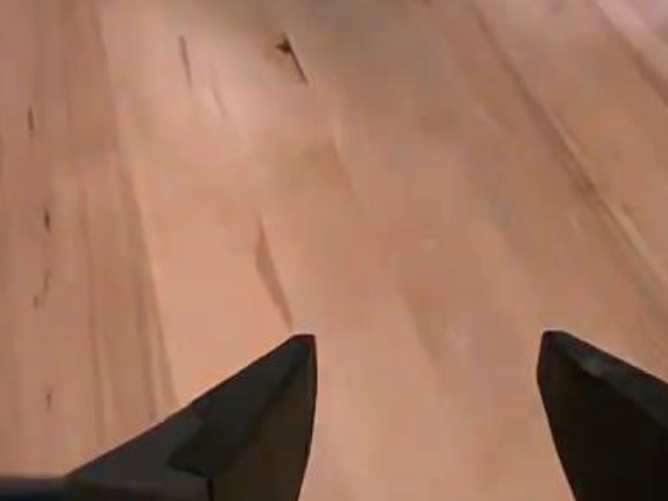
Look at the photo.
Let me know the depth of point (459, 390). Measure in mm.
Estimated at 199 mm.

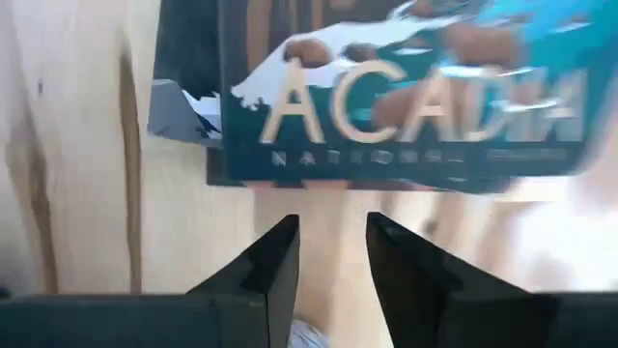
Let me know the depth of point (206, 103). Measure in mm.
Estimated at 97 mm.

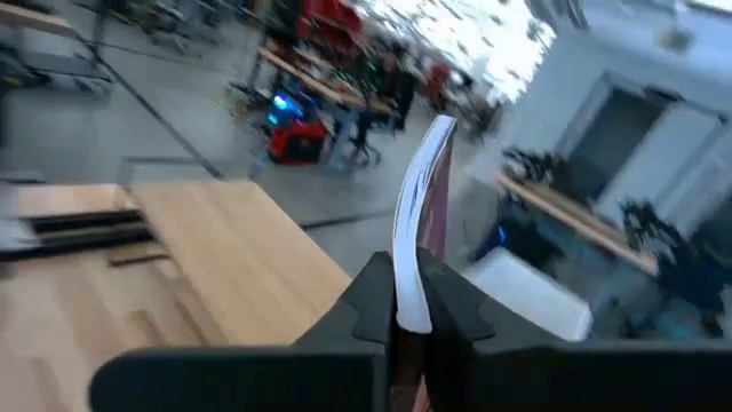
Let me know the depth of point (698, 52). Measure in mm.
Estimated at 3359 mm.

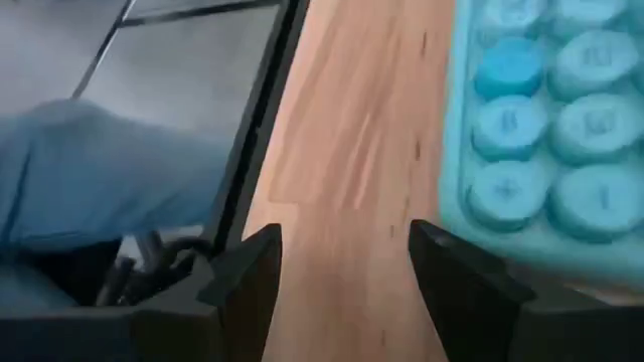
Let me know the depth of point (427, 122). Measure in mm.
Estimated at 127 mm.

